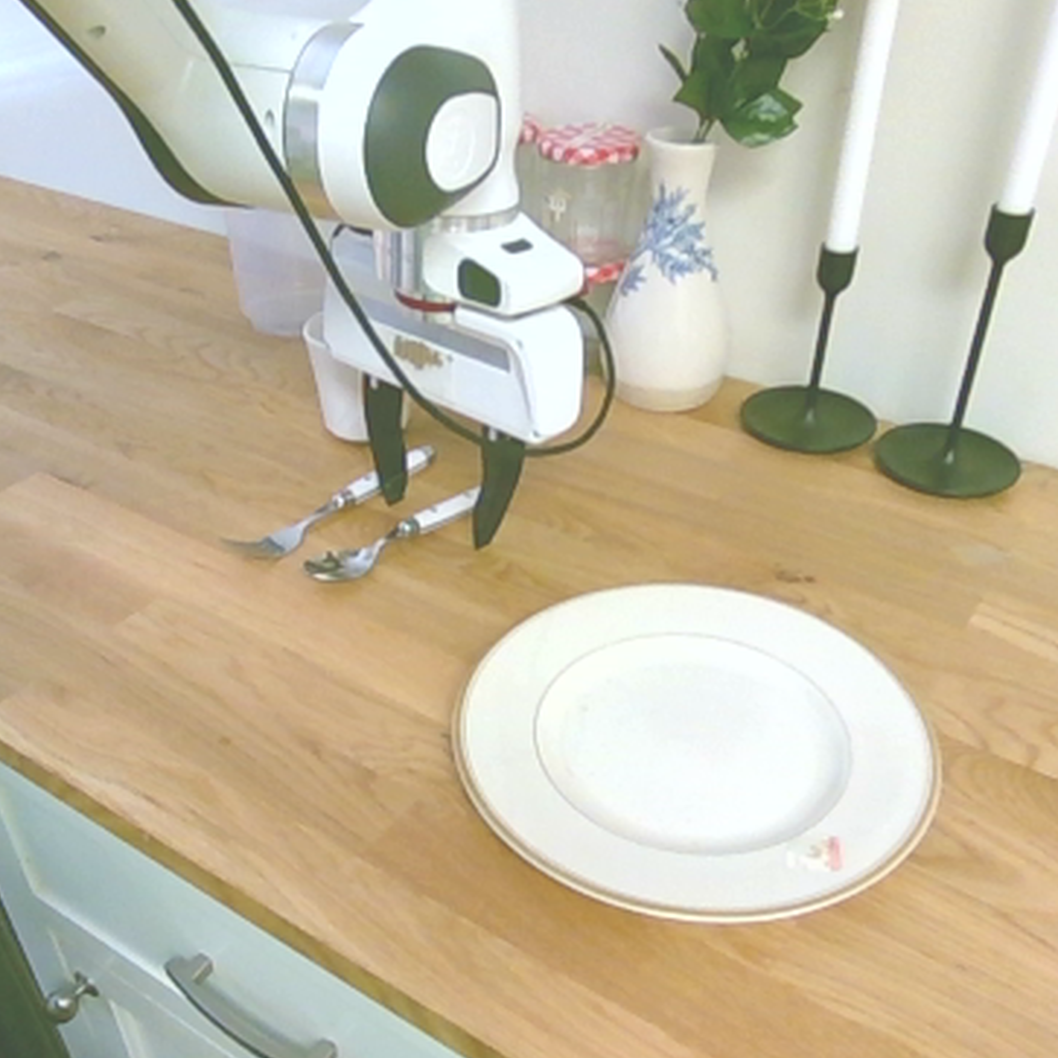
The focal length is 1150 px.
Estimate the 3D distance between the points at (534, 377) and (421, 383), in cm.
10.3
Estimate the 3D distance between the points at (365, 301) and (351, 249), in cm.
3.4
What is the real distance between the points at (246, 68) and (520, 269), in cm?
17.4
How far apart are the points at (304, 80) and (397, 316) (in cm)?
19.8
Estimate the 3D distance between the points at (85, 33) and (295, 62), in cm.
9.4
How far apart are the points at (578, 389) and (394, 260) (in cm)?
13.0
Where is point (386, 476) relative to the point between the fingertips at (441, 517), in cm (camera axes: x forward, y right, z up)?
0.6, -3.9, 2.9
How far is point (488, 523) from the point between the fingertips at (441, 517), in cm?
5.6
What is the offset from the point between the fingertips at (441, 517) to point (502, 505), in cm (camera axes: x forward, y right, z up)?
-4.4, 4.3, 0.4
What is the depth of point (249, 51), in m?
0.552
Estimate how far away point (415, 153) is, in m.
0.541
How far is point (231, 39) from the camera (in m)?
0.557
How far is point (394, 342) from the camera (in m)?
0.733
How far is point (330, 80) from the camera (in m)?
0.534
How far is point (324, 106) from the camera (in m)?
0.535
